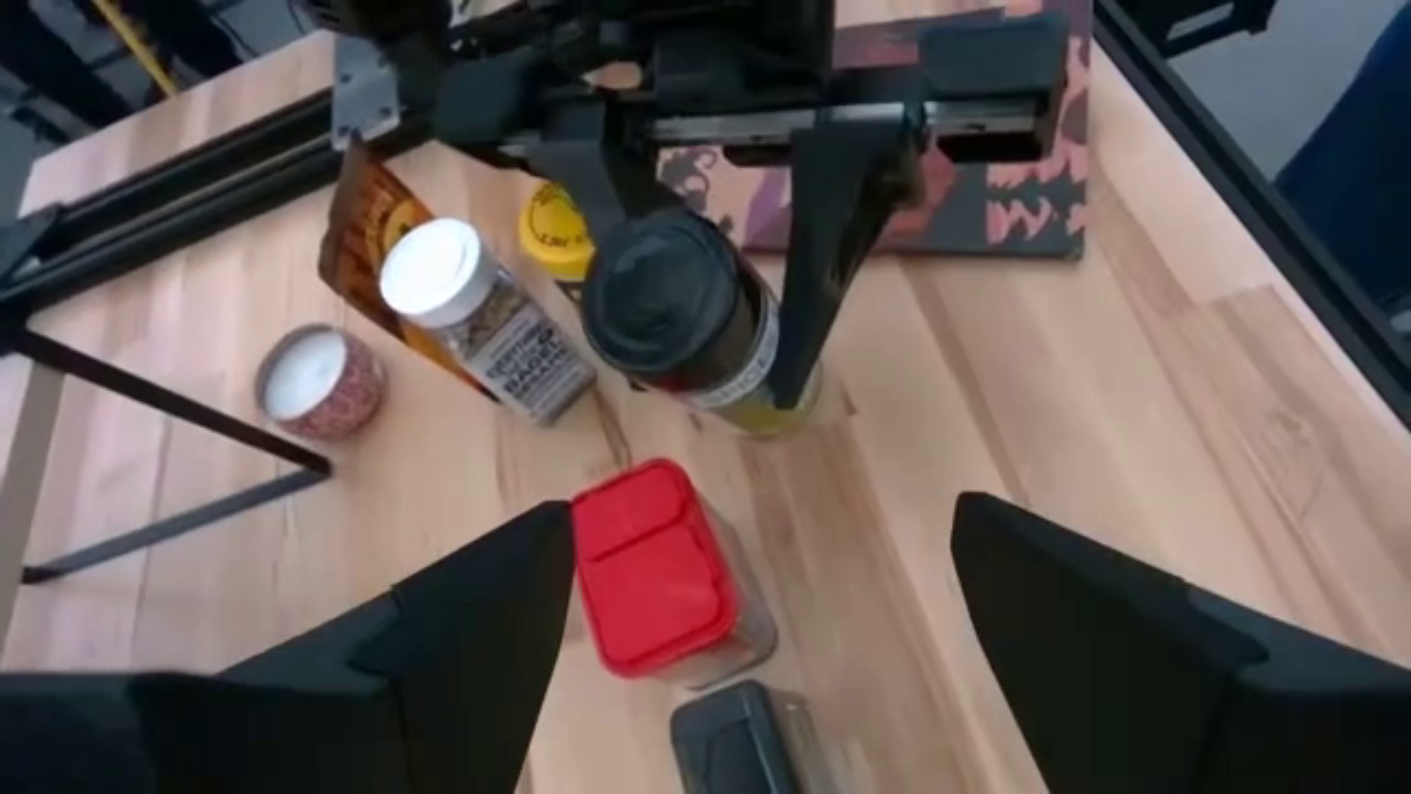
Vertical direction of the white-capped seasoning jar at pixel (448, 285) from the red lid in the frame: up
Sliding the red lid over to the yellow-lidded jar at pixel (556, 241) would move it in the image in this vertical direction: up.
